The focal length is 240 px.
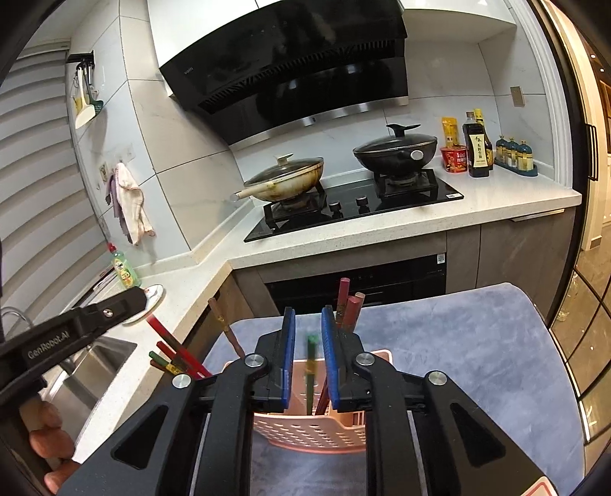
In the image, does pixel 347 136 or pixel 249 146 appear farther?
pixel 249 146

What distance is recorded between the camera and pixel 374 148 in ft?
2.31

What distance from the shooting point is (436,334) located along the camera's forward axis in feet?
1.10

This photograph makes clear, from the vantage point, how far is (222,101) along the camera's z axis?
2.592 ft

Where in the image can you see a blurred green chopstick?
(311, 366)

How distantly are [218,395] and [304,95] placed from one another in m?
1.05

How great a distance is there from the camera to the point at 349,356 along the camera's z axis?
8.4 centimetres

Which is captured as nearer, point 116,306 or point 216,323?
point 116,306

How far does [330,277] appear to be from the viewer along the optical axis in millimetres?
723

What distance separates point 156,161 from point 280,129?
0.58 meters

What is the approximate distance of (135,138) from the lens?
565mm

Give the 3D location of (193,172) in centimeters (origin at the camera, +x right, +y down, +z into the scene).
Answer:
(-44.7, -33.2, 81.4)

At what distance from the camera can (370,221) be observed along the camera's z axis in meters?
0.65

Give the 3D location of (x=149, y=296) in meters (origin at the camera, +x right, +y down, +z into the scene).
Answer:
(-0.518, 0.131, 0.647)

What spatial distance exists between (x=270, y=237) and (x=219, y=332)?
34.4 cm

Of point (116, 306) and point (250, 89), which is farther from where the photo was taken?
point (250, 89)

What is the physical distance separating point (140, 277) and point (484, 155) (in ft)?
5.05

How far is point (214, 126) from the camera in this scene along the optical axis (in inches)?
36.40
